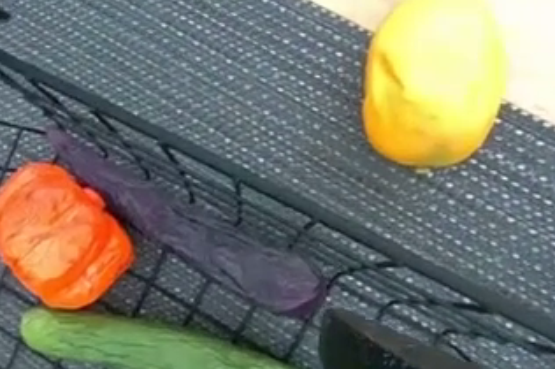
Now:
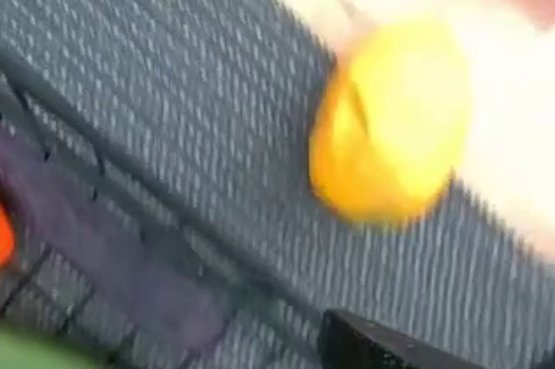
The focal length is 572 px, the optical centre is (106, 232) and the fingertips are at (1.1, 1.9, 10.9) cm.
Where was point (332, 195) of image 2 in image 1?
[388, 148]
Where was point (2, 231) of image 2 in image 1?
[120, 238]
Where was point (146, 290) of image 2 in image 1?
[244, 264]
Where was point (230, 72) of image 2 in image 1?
[285, 73]
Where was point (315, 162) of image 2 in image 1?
[368, 124]
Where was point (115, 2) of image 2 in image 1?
[178, 44]
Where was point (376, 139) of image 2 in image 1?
[411, 92]
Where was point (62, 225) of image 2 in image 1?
[166, 225]
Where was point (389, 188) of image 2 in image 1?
[435, 131]
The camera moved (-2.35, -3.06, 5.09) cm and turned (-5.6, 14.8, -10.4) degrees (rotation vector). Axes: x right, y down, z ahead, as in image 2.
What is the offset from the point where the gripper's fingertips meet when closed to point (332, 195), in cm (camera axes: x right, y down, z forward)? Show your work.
In image 1: (388, 148)
Lens distortion: small
Without the rotation = (388, 148) rotated by (5.6, -14.8, 10.4) degrees = (239, 136)
Parallax in x = 239 - 332 = -93 px
Pixels from centre = 239 - 106 = 133 px
Depth = (focal length × move right - pixels from centre × move ahead) / parallax = (572 × (-2.35) - 133 × 5.09) / (-93) = (-1344.2 - 676.97) / (-93) = -2021.17 / (-93) = 21.7 cm
Right of the camera = (x - centre x) × depth / focal length = (332 - 106) × 21.7 / 572 = 8.6 cm
Down from the camera = (y - centre y) × depth / focal length = (195 - 232) × 21.7 / 572 = -1.4 cm
Offset = (right, down, depth) - fingertips = (8.6, -1.4, 21.7) - (1.1, 1.9, 10.9) = (7.5, -3.3, 10.8) cm
Is that point where the fingertips would close? no
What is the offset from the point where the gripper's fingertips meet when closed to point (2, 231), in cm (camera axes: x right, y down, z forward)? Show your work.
In image 1: (120, 238)
Lens distortion: small
Without the rotation = (120, 238) rotated by (5.6, -14.8, 10.4) degrees = (-26, 170)
Parallax in y = 170 - 231 = -61 px
Pixels from centre = 170 - 232 = -62 px
Depth = (focal length × move down - pixels from centre × move ahead) / parallax = (572 × (-3.06) - (-62) × 5.09) / (-61) = (-1750.32 - (-315.58)) / (-61) = -1434.74 / (-61) = 23.5 cm
Right of the camera = (x - centre x) × depth / focal length = (2 - 106) × 23.5 / 572 = -4.3 cm
Down from the camera = (y - centre y) × depth / focal length = (231 - 232) × 23.5 / 572 = 0.0 cm
Offset = (right, down, depth) - fingertips = (-4.3, 0.0, 23.5) - (1.1, 1.9, 10.9) = (-5.4, -1.9, 12.6) cm
Is that point where the fingertips would close? no
